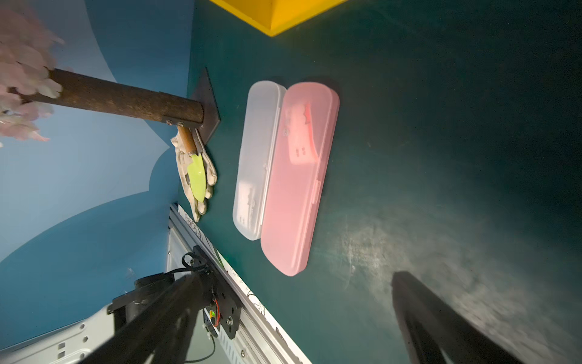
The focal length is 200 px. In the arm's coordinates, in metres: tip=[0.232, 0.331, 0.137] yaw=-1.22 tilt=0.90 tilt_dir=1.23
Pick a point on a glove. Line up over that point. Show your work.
Glove: pixel (212, 172)
Where the gripper would land: (389, 237)
Gap right in the image: about -0.344 m
Gap up in the image: about 0.067 m
Image right, in the arm's axes = (cos(yaw), sin(yaw)) = (cos(-1.22), sin(-1.22)) = (0.344, -0.939)
Image up, in the arm's axes = (-sin(yaw), cos(yaw)) = (0.939, 0.344)
Move = gap right * image right + gap up * image up = -0.344 * (0.344, -0.939) + 0.067 * (0.939, 0.344) = (-0.055, 0.346) m
Target = tip + move = (0.232, 0.331) + (-0.055, 0.346) = (0.177, 0.677) m
Length of the move = sqrt((-0.055)^2 + 0.346^2) = 0.350 m
Lined up already (within 0.02 m)? 0.350 >= 0.02, so no
